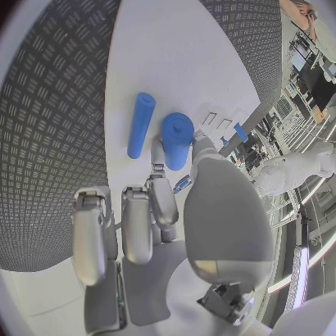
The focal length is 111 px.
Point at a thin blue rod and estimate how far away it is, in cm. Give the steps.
Pixel: (140, 125)
Endpoints: (134, 158), (147, 93)
Size in the image = √((147 − 134)² + (158 − 93)²) = 66 px
Actual size ≈ 4.9 cm
Depth = focal length × actual size / size in the image = 111 × 4.9 / 66 = 8.2 cm
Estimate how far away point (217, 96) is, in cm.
12.6
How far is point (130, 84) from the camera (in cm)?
6.2
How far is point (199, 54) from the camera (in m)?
0.069
